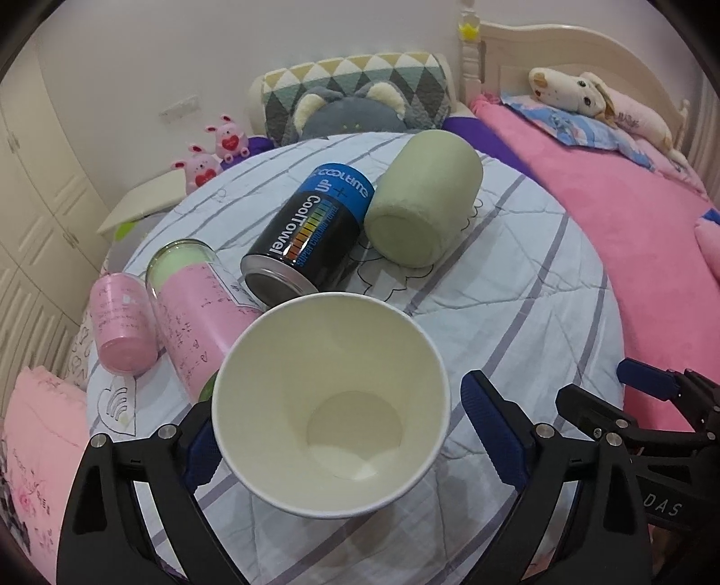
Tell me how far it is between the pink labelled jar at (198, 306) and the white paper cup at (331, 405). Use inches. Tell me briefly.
The distance is about 3.5 inches.
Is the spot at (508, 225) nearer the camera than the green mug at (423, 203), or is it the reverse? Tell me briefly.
The green mug at (423, 203), it seems.
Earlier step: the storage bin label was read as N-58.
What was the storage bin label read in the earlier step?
N-58
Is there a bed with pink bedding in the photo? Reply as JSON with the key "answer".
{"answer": "yes"}
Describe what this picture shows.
A black gripper is at a pale, open cup above a cloth-covered round surface that also holds several cylindrical containers, with a bedroom in the background.
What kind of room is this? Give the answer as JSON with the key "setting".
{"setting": "bedroom"}
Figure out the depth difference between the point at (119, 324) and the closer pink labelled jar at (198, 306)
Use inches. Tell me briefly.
0.8 inches, approximately.
